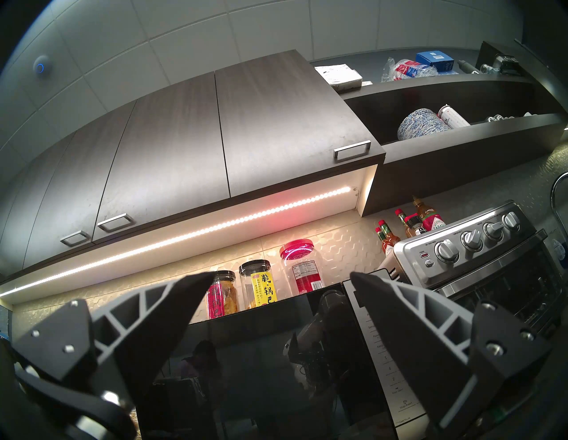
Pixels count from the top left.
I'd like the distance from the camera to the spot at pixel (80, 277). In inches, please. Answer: The camera is 30.4 in from the spot at pixel (80, 277).
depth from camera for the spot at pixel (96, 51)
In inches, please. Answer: The depth is 45.8 in.
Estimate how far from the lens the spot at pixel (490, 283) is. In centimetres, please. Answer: 36.0 cm.
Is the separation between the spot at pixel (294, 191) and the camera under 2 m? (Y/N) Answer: Y
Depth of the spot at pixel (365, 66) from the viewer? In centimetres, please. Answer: The depth is 157.8 cm.
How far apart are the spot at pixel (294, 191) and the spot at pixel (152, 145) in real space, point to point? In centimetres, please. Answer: 59.4 cm
